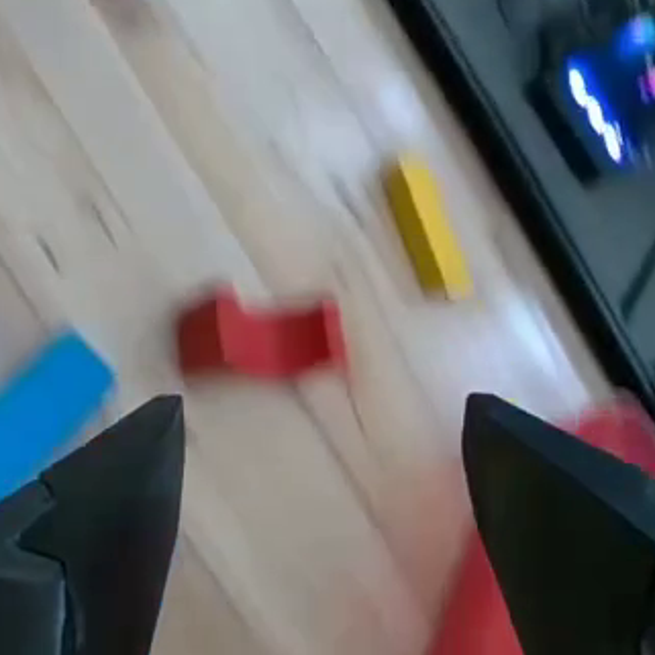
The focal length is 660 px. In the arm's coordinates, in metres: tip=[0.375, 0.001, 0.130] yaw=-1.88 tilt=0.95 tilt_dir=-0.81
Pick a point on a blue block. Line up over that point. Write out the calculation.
Blue block: at (29, 421)
Going straight down, the gripper lands at: (53, 516)
Error right in the image: about -0.015 m
Error up in the image: about 0.025 m
Image right, in the arm's axes = (cos(yaw), sin(yaw)) = (cos(-1.88), sin(-1.88)) = (-0.304, -0.953)
Image up, in the arm's axes = (-sin(yaw), cos(yaw)) = (0.953, -0.304)
Move = error right * image right + error up * image up = -0.015 * (-0.304, -0.953) + 0.025 * (0.953, -0.304) = (0.028, 0.007) m
Goal = tip + move = (0.375, 0.001) + (0.028, 0.007) = (0.403, 0.008) m
Distance to move = sqrt(0.028^2 + 0.007^2) = 0.029 m
Lined up before the move (within 0.02 m)? 0.029 >= 0.02, so no
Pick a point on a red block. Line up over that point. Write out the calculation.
Red block: at (274, 345)
Going straight down, the gripper lands at: (53, 516)
Error right in the image: about 0.080 m
Error up in the image: about 0.073 m
Image right, in the arm's axes = (cos(yaw), sin(yaw)) = (cos(-1.88), sin(-1.88)) = (-0.304, -0.953)
Image up, in the arm's axes = (-sin(yaw), cos(yaw)) = (0.953, -0.304)
Move = error right * image right + error up * image up = 0.080 * (-0.304, -0.953) + 0.073 * (0.953, -0.304) = (0.045, -0.098) m
Goal = tip + move = (0.375, 0.001) + (0.045, -0.098) = (0.420, -0.097) m
Distance to move = sqrt(0.045^2 + (-0.098)^2) = 0.108 m
Lined up before the move (within 0.02 m)? 0.108 >= 0.02, so no
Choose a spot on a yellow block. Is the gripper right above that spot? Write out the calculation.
Yellow block: at (409, 178)
Going straight down, the gripper lands at: (53, 516)
Error right in the image: about 0.168 m
Error up in the image: about 0.190 m
Image right, in the arm's axes = (cos(yaw), sin(yaw)) = (cos(-1.88), sin(-1.88)) = (-0.304, -0.953)
Image up, in the arm's axes = (-sin(yaw), cos(yaw)) = (0.953, -0.304)
Move = error right * image right + error up * image up = 0.168 * (-0.304, -0.953) + 0.190 * (0.953, -0.304) = (0.130, -0.218) m
Goal = tip + move = (0.375, 0.001) + (0.130, -0.218) = (0.505, -0.217) m
Distance to move = sqrt(0.130^2 + (-0.218)^2) = 0.254 m
Lined up (within 0.02 m)? 0.254 >= 0.02, so no
